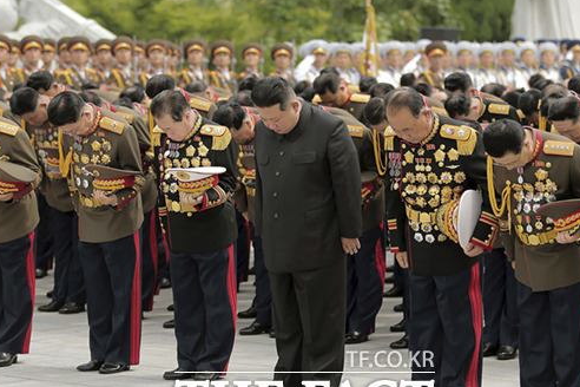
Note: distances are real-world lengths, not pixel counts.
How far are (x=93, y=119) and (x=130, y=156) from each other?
332 mm

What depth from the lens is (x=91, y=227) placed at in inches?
311

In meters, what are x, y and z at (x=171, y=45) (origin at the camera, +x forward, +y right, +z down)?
(18.50, -1.81, -2.26)

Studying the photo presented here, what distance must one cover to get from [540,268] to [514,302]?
2191 mm

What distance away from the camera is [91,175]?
7.84 meters

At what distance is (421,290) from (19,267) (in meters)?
2.99

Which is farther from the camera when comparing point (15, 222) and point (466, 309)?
point (15, 222)

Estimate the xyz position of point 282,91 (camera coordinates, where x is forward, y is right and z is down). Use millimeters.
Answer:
(6713, -43, -567)

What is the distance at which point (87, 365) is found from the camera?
26.3 feet

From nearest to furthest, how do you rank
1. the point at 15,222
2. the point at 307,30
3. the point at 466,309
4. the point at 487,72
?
the point at 466,309, the point at 15,222, the point at 487,72, the point at 307,30

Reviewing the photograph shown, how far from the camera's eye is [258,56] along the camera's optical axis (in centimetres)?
1647

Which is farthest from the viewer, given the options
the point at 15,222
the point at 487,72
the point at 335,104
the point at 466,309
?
the point at 487,72

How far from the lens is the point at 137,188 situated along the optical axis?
7.91m

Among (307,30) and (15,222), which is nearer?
(15,222)

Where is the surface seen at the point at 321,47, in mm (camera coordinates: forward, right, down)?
(18673, 483, -2252)

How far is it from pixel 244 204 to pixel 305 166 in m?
2.69

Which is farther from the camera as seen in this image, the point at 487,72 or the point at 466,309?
the point at 487,72

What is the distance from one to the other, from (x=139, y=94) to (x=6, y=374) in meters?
3.96

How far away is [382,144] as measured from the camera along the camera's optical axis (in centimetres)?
910

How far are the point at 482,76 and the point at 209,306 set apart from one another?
1306 cm

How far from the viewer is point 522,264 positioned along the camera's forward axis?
20.8ft

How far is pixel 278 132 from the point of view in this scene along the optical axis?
689 cm

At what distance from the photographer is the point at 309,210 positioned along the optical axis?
6.79 m
